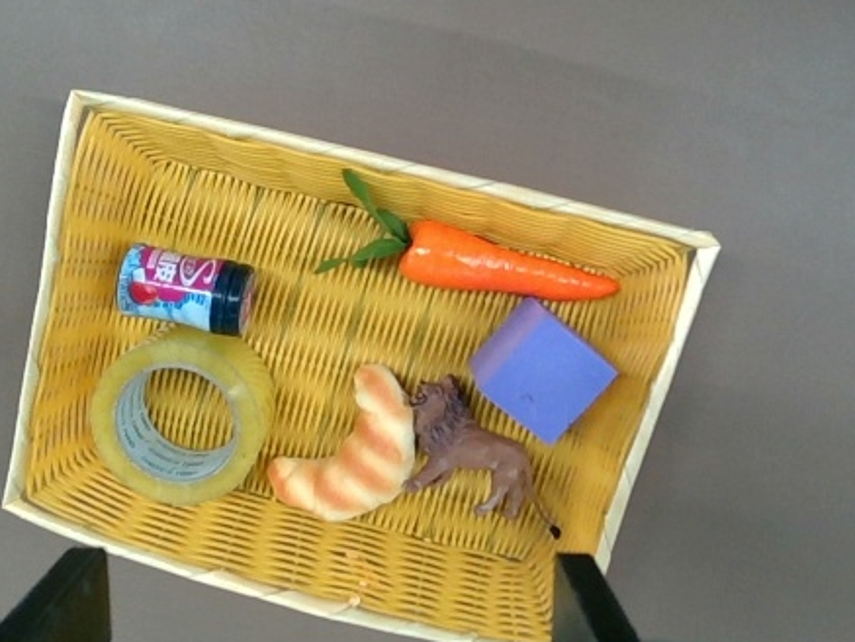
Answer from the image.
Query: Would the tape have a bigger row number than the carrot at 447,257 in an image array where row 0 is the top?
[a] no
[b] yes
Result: b
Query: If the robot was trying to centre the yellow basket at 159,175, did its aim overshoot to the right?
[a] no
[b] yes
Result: b
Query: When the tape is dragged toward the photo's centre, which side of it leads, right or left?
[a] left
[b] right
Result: b
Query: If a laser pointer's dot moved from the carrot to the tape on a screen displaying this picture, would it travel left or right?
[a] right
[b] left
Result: b
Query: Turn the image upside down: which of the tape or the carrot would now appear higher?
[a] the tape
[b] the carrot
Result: a
